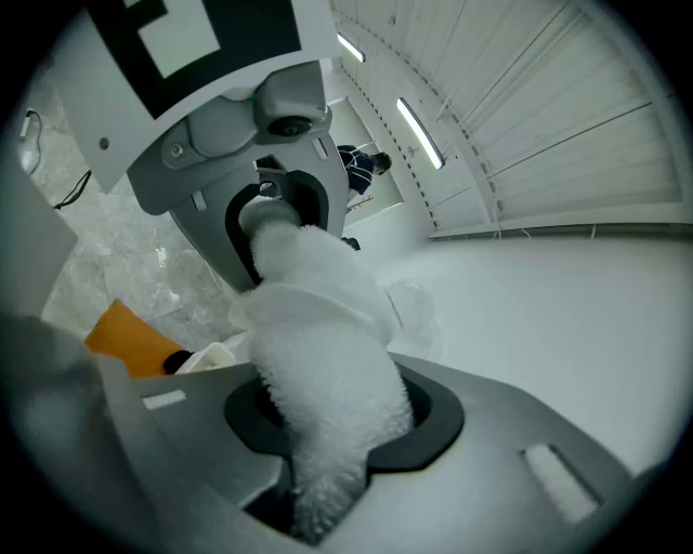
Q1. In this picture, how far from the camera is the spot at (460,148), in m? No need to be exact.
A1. About 1.43 meters from the camera.

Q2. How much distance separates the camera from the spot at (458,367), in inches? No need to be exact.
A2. The camera is 17 inches from the spot at (458,367).

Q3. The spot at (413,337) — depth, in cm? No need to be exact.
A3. It's roughly 69 centimeters from the lens.

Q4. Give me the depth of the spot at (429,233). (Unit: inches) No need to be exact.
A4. It's roughly 130 inches from the lens.

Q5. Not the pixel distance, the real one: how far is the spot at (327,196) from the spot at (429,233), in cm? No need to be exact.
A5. Around 375 centimeters, point to point.

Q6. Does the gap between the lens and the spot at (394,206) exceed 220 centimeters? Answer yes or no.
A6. Yes

